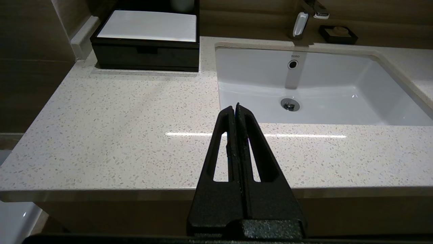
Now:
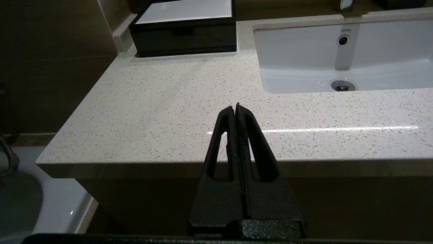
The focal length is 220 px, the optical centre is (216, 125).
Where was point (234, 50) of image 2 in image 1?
[196, 70]
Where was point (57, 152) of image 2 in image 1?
[10, 178]
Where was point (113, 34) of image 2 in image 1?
[71, 42]
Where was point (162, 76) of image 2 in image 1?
[125, 94]
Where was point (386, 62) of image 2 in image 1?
[326, 86]
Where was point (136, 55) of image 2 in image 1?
[96, 65]
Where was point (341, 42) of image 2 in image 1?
[291, 66]
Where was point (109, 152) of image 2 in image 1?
[70, 178]
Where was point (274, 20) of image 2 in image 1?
[235, 39]
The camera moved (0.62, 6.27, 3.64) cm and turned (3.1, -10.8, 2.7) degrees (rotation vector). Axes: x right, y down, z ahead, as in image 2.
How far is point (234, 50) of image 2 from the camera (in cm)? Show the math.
Match in image 1: (196, 70)
Lens distortion: small
With the camera's turn undone = (196, 70) rotated by (-3.1, 10.8, -2.7) degrees = (235, 83)
Disparity in y = 83 - 50 = 33 px
Pixels from centre = 83 - 125 = -42 px
Depth = (focal length · move down - pixels from centre · move ahead) / disparity = (220 · 6.27 - (-42) · 3.64) / 33 = (1379.4 - (-152.88)) / 33 = 1532.28 / 33 = 46.4 cm
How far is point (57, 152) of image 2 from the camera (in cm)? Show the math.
Match in image 1: (10, 178)
Lens distortion: small
With the camera's turn undone = (10, 178) rotated by (-3.1, 10.8, -2.7) degrees = (77, 190)
Disparity in y = 190 - 152 = 38 px
Pixels from centre = 190 - 125 = 65 px
Depth = (focal length · move down - pixels from centre · move ahead) / disparity = (220 · 6.27 - 65 · 3.64) / 38 = (1379.4 - 236.6) / 38 = 1142.8 / 38 = 30.1 cm
